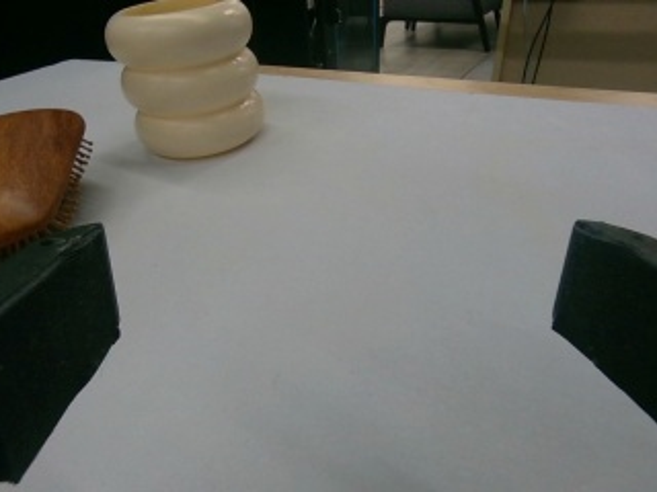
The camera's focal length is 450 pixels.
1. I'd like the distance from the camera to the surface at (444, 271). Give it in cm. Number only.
20.7
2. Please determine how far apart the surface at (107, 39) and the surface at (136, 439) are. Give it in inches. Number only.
10.7
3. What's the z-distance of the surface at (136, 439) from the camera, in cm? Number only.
14.9
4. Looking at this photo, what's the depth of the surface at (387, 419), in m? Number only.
0.150
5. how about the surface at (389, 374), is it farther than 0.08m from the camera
Yes.
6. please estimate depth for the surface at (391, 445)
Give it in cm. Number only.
14.2
